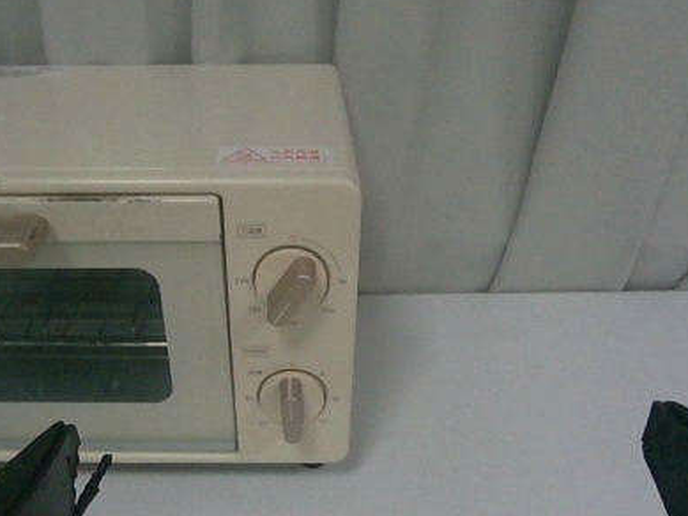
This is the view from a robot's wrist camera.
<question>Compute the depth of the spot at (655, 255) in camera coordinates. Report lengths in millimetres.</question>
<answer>605</answer>
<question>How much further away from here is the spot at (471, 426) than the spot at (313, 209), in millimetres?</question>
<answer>158</answer>
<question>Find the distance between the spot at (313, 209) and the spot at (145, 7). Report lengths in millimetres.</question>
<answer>230</answer>
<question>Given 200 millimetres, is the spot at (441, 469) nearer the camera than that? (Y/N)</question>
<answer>N</answer>
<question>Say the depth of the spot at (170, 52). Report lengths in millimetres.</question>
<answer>476</answer>
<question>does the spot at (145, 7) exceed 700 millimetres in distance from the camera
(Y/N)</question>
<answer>N</answer>
